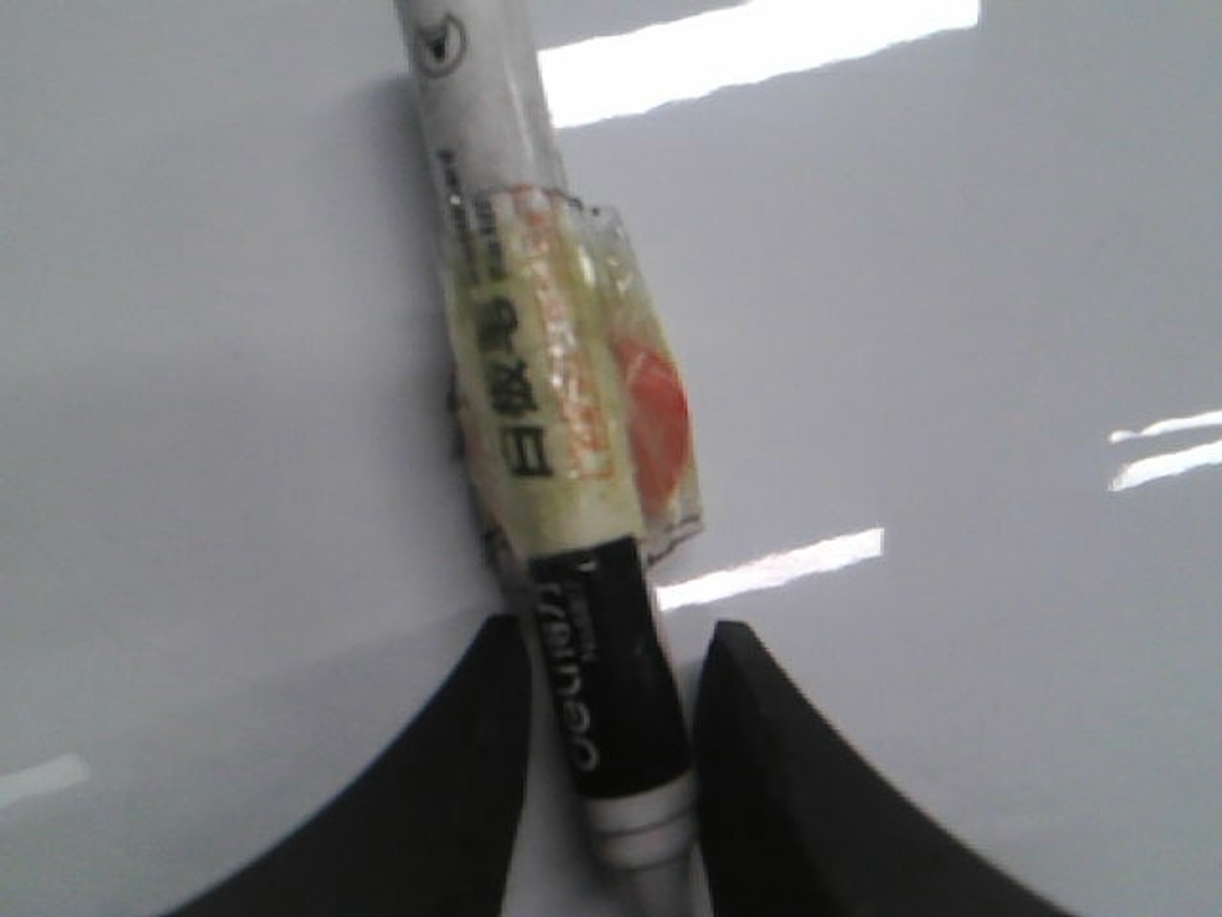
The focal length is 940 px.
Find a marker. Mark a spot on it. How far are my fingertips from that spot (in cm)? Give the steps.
Where the fingertips would meet: at (609, 688), depth: about 11.6 cm
Marker: at (548, 392), depth: about 9.9 cm
Ahead = object depth - fingertip depth = 9.9 - 11.6 = -1.7 cm
Right of the fingertips: about -0.6 cm
Down from the fingertips: about -3.6 cm
Straight-line distance = sqrt(ahead^2 + right^2 + down^2) = sqrt((-1.7)^2 + (-0.6)^2 + (-3.6)^2) = 4.0 cm
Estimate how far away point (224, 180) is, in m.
0.12
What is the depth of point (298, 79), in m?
0.12
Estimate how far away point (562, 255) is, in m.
0.10
